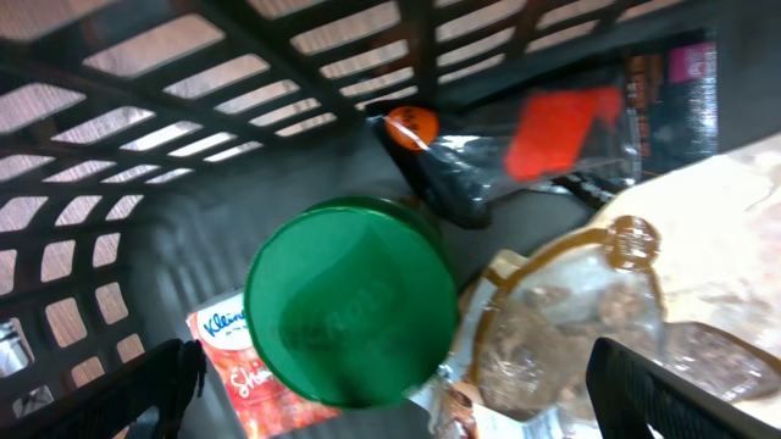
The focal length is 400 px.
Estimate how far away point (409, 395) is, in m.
0.120
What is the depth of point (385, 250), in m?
0.113
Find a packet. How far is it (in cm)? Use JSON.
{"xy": [549, 129], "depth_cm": 15.9}
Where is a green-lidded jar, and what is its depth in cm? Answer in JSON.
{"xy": [350, 311], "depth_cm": 11.7}
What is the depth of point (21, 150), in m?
0.107
